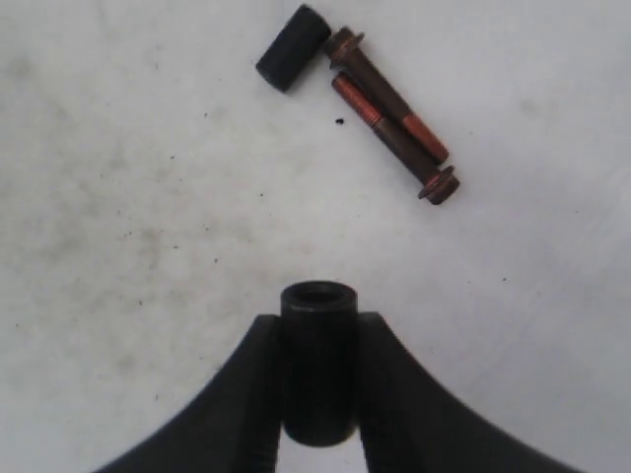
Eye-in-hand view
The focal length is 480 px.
<question>Depth estimate for the loose black sleeve near (292,48), please. Use mm.</question>
<answer>209 millimetres</answer>
<question>Along the viewing direction, how far away is the spot at pixel (34,293) (mm)?</question>
<answer>234 millimetres</answer>
<question>What depth would a depth sensor at the camera report for the spot at pixel (461,343) (mm)?</question>
<answer>237 millimetres</answer>
<question>Which one's nearer, the spot at pixel (550,385) or the spot at pixel (265,373)?</question>
<answer>the spot at pixel (265,373)</answer>
<question>How far does the spot at pixel (265,373) sit from the spot at pixel (202,180) (mm)?</question>
<answer>155 millimetres</answer>
<question>Estimate the distance from the camera to the spot at pixel (505,188). Use mm.</question>
<answer>230 millimetres</answer>
<question>In the actual world, the spot at pixel (505,188) is how far from the loose black sleeve near (292,48) (mm)?</question>
<answer>118 millimetres</answer>
<question>Camera distance of the spot at pixel (42,35) (mm)?</question>
<answer>222 millimetres</answer>
